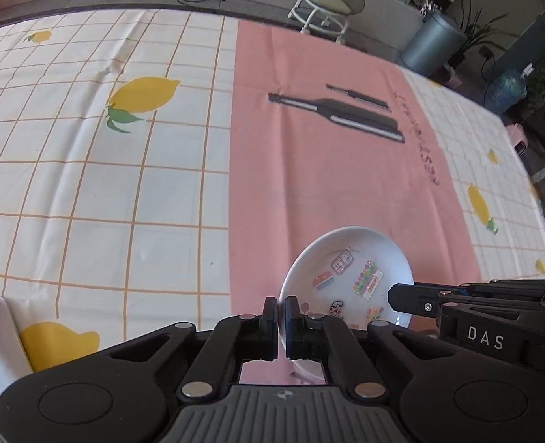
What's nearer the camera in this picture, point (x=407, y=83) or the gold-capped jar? I don't see a gold-capped jar.
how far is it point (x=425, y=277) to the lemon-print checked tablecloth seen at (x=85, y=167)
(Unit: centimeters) 32.1cm
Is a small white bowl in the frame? Yep
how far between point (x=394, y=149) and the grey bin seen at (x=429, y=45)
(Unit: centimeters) 151.6cm
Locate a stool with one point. (x=326, y=9)
